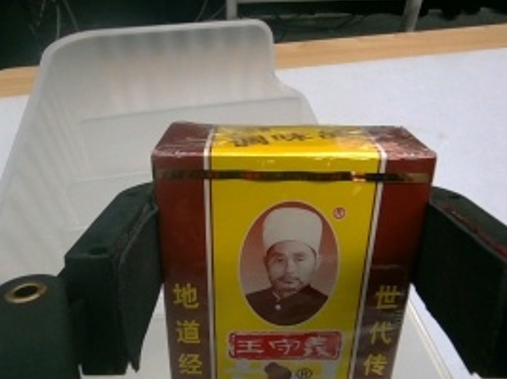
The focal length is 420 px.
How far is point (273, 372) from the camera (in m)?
0.09
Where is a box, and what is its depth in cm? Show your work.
Position in the image: (292, 202)
Edges: (164, 268), (410, 268)
Span in pixels = 410 − 164 = 246 px
Actual span ≈ 5.1 cm
Distance = focal length × actual span / span in pixels = 420 × 5.1 / 246 = 8.7 cm
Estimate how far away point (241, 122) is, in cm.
23.7
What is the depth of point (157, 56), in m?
0.24
